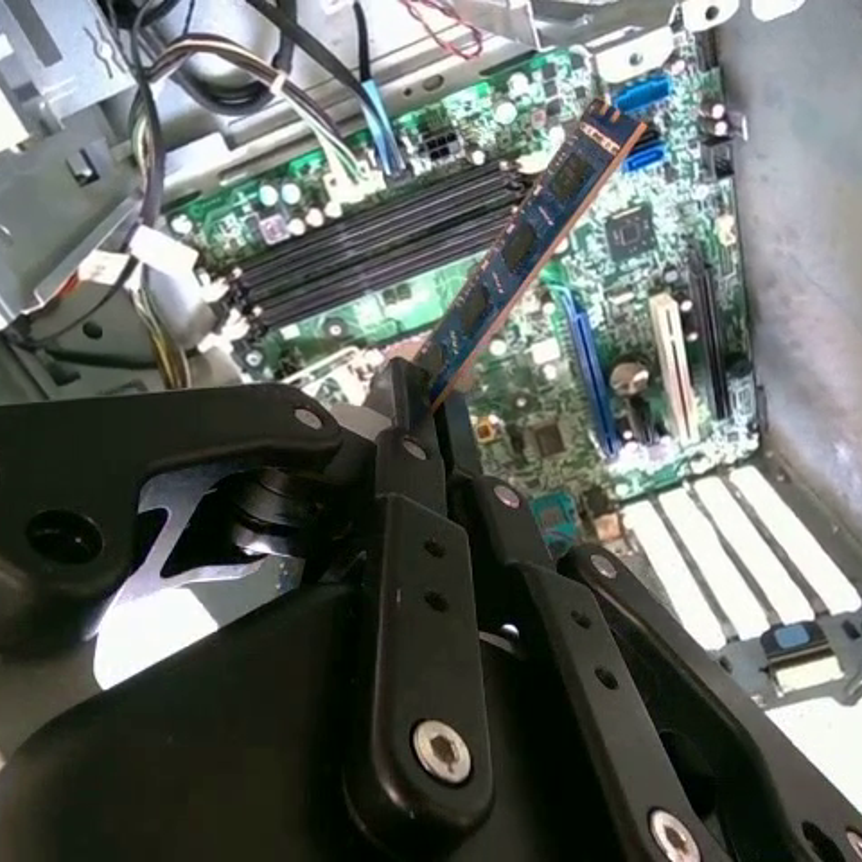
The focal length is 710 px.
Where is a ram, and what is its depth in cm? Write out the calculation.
Pixel: (534, 227)
Opposite edges: (433, 375), (620, 113)
Span in the image = √((620 - 433)² + (375 - 113)²) = 322 px
True span ≈ 6.1 cm
Depth = focal length · true span / span in the image = 710 · 6.1 / 322 = 13.5 cm
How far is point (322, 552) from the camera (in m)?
0.11
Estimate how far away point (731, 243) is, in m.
0.33
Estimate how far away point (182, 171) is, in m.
0.31
